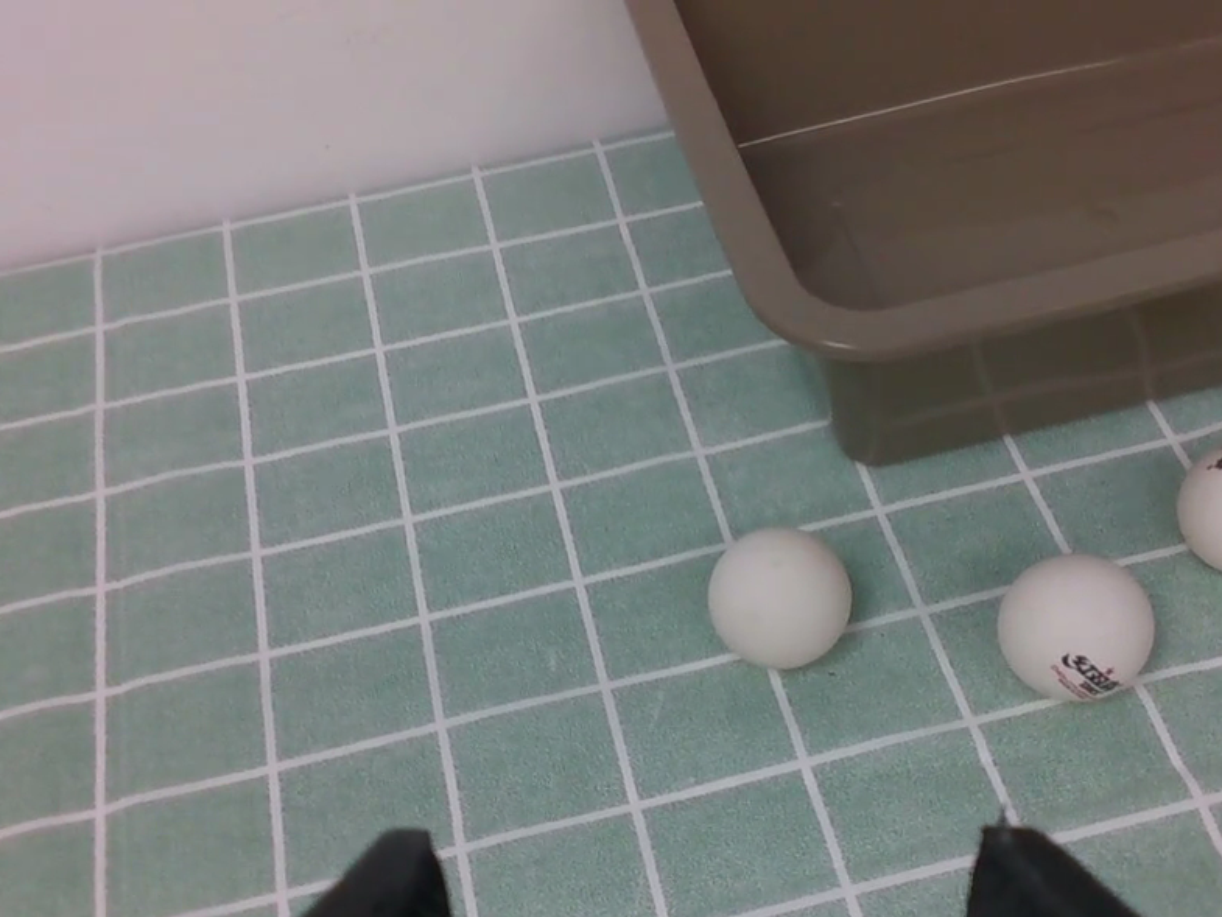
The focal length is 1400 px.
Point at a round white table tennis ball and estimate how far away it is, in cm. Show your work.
Location: (1073, 604)
Opposite edges: (998, 627), (1154, 627)
Span in the image = 1154 - 998 = 156 px
Physical span ≈ 4.0 cm
Distance from the camera = focal length × physical span / span in the image = 1400 × 4.0 / 156 = 35.9 cm
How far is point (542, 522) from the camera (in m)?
0.44
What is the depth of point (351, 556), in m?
0.44
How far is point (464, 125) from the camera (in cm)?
53.0
